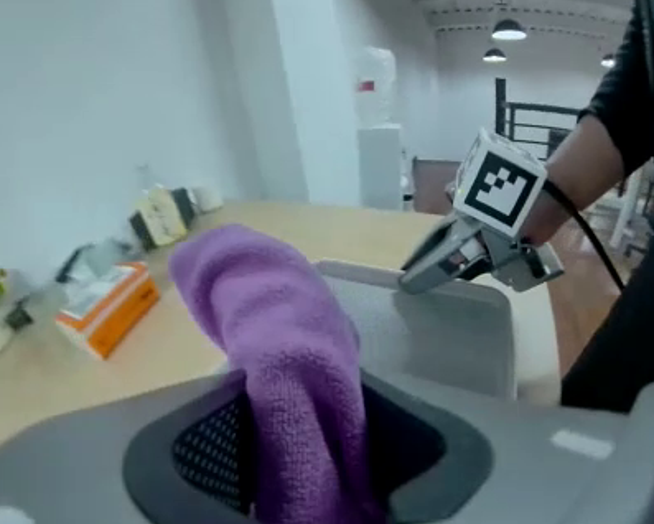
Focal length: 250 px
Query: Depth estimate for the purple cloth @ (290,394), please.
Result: 3.3 inches
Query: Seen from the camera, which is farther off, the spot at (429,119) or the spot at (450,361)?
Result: the spot at (429,119)
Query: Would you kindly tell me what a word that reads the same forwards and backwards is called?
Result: A palindrome
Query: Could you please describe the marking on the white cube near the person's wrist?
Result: It has a black square marker with a blocky white pattern inside.
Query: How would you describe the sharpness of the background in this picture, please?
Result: Soft and slightly blurry
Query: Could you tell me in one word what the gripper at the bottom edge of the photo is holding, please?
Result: Cloth
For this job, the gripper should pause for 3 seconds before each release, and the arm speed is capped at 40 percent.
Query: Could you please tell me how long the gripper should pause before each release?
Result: The gripper should pause for 3 seconds before each release.
